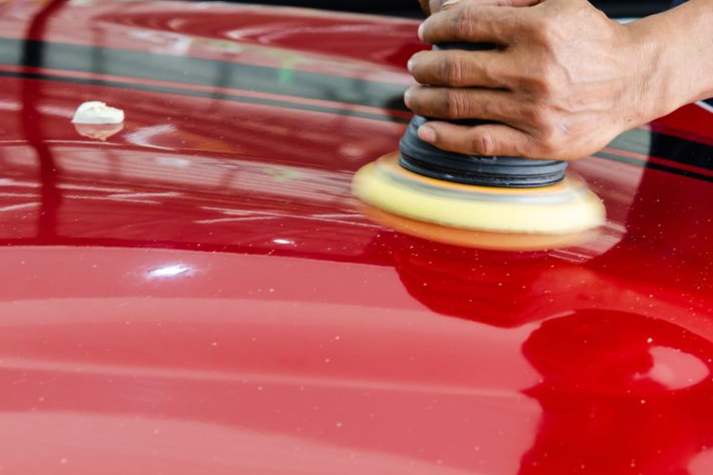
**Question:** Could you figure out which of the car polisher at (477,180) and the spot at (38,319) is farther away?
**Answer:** the car polisher at (477,180)

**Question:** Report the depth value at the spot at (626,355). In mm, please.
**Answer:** ~891 mm

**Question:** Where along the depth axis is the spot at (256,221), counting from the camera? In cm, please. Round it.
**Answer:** ~96 cm

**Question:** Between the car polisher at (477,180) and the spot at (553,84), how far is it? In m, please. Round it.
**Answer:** ~0.08 m

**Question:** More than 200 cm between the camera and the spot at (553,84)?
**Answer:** no

